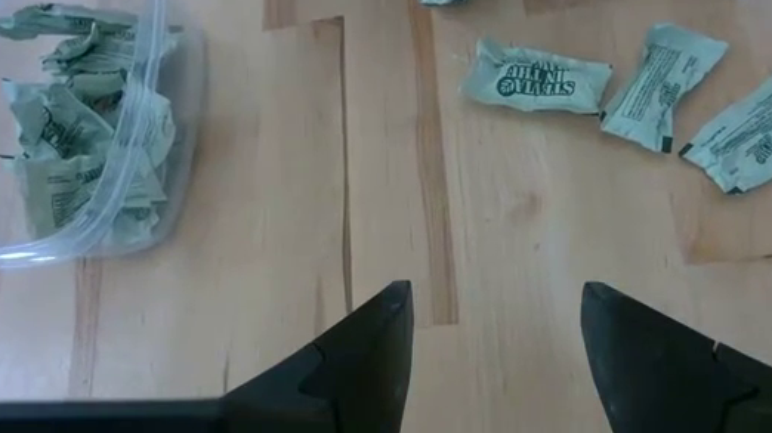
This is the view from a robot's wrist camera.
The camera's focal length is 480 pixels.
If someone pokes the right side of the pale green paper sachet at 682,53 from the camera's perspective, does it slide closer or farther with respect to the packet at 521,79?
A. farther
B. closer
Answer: B. closer
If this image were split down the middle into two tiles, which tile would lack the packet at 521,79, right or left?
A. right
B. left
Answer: B. left
